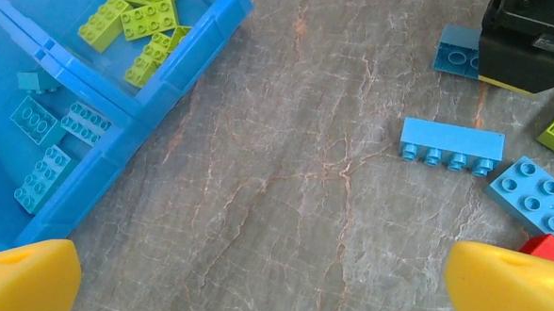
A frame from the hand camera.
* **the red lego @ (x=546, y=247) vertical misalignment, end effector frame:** Down: 9cm.
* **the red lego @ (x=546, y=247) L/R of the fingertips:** Right.
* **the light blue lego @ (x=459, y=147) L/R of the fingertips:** Right.
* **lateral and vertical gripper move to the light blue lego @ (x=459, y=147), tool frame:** Right: 13cm; down: 5cm.
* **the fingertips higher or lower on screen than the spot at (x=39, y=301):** Higher.
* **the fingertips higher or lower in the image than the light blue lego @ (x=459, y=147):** Lower.
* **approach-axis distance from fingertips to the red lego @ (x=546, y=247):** 10cm.
